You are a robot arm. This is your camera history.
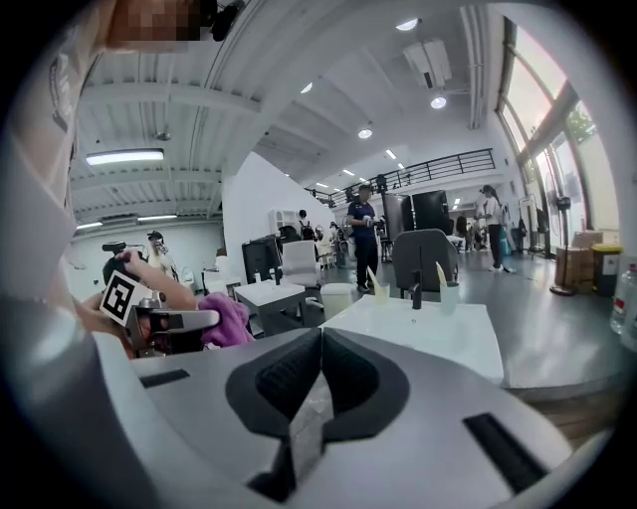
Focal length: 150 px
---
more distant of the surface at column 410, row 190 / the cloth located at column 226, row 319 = The surface at column 410, row 190.
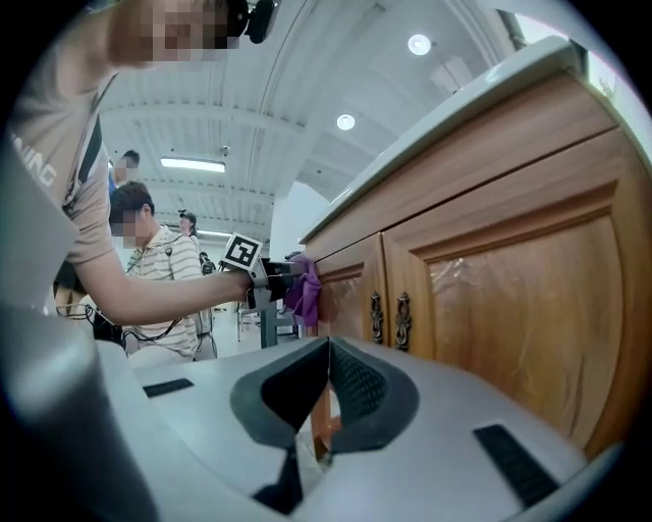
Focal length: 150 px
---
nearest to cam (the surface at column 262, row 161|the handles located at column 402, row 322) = The handles located at column 402, row 322.
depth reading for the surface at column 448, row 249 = 0.13 m.
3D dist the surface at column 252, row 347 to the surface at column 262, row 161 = 2.98 m.
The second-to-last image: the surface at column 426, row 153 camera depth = 4.45 m.
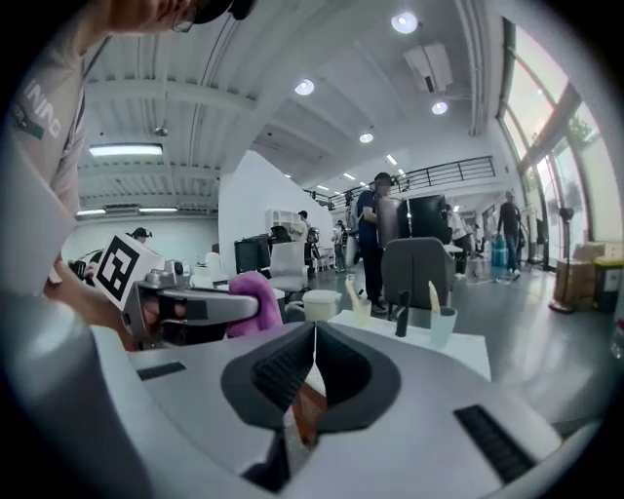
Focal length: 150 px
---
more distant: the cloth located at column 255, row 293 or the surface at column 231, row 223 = The surface at column 231, row 223.
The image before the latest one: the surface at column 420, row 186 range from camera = 0.15 m.
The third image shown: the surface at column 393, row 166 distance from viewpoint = 5.66 m.
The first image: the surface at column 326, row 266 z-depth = 5.21 m.
